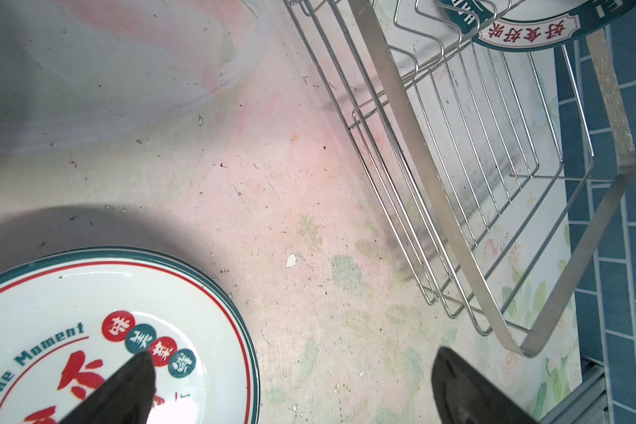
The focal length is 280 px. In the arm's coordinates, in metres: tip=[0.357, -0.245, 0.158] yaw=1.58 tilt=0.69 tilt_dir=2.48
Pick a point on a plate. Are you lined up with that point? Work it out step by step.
Plate: at (3, 361)
Where the gripper would land if it went straight down: (214, 288)
Offset right in the image ≈ -0.111 m
Offset up in the image ≈ -0.029 m
Image right, in the arm's axes = (cos(yaw), sin(yaw)) = (cos(1.58), sin(1.58)) = (-0.009, 1.000)
Image up, in the arm's axes = (-sin(yaw), cos(yaw)) = (-1.000, -0.009)
Move = offset right · image right + offset up · image up = -0.111 · (-0.009, 1.000) + (-0.029) · (-1.000, -0.009) = (0.030, -0.111) m
New position = tip + move = (0.357, -0.245) + (0.030, -0.111) = (0.387, -0.356) m
Length of the move = √(0.030² + (-0.111)²) = 0.115 m
Lined up (within 0.02 m)? 0.115 ≥ 0.02, so no
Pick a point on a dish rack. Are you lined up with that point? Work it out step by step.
Dish rack: at (427, 95)
Where the gripper would land if it went straight down: (214, 288)
Offset right in the image ≈ 0.261 m
Offset up in the image ≈ 0.182 m
Image right, in the arm's axes = (cos(yaw), sin(yaw)) = (cos(1.58), sin(1.58)) = (-0.009, 1.000)
Image up, in the arm's axes = (-sin(yaw), cos(yaw)) = (-1.000, -0.009)
Move = offset right · image right + offset up · image up = 0.261 · (-0.009, 1.000) + 0.182 · (-1.000, -0.009) = (-0.184, 0.259) m
New position = tip + move = (0.357, -0.245) + (-0.184, 0.259) = (0.173, 0.014) m
Length of the move = √((-0.184)² + 0.259²) = 0.318 m
Lined up (within 0.02 m)? 0.318 ≥ 0.02, so no
